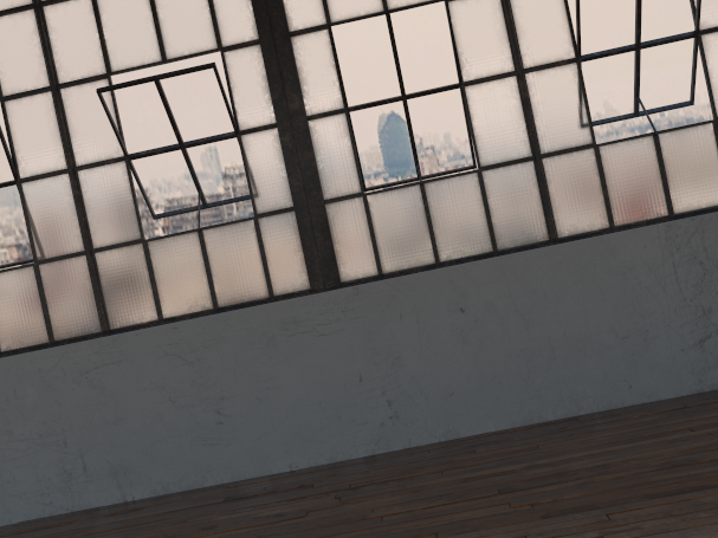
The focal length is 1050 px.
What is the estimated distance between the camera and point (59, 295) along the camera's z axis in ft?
18.4

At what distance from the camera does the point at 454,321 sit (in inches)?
214

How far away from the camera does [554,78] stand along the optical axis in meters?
5.48

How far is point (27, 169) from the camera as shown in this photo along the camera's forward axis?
18.4 feet

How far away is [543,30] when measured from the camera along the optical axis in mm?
5477

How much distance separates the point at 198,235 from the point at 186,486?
1.33 meters

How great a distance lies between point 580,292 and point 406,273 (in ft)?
2.94

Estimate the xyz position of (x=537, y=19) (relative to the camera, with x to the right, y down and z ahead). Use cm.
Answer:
(92, -129, 548)

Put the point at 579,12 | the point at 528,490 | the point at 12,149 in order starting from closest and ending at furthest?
the point at 528,490, the point at 579,12, the point at 12,149

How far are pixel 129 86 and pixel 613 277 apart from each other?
104 inches

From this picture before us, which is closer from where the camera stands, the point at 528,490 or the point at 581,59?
the point at 528,490

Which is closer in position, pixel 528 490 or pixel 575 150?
pixel 528 490

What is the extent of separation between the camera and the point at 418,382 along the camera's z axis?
5463 mm

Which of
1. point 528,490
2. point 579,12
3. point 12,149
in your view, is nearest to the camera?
point 528,490

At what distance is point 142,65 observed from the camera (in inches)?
219

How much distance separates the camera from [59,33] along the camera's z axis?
560cm

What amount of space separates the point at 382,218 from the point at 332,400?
992 mm

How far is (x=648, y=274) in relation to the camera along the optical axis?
5395 millimetres

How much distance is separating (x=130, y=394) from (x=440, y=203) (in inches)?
75.8

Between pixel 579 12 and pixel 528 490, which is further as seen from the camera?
pixel 579 12

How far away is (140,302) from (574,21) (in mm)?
10782

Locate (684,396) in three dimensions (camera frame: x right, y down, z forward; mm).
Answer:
(1654, 651, 5374)

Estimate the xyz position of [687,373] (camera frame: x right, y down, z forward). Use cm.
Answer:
(168, 53, 540)
